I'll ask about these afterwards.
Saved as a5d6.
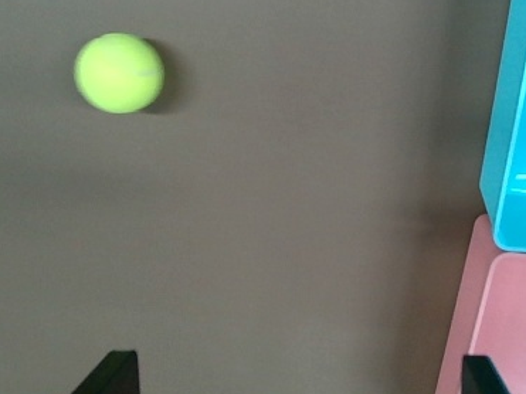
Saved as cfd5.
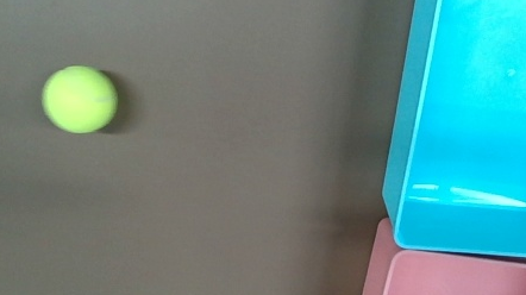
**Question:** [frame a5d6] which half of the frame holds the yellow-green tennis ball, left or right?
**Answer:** Left

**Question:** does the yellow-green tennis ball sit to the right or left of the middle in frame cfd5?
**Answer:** Left

